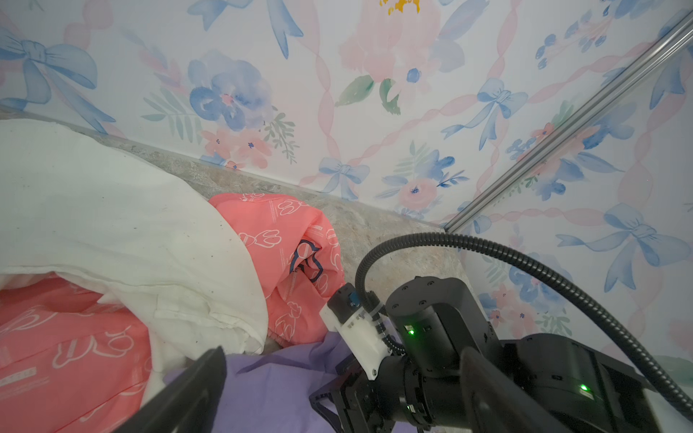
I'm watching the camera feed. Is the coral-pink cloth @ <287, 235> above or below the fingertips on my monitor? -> above
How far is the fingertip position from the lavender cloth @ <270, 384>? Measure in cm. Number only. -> 27.0
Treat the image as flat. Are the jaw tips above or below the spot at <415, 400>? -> above
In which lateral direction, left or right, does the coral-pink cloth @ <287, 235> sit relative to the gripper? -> left
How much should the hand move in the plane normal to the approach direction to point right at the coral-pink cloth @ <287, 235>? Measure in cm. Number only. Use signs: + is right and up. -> [-8.0, -9.9]
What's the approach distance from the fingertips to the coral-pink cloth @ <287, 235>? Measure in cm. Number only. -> 26.7
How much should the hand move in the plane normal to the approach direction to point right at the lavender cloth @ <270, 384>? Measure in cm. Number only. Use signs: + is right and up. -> [-8.7, -22.1]
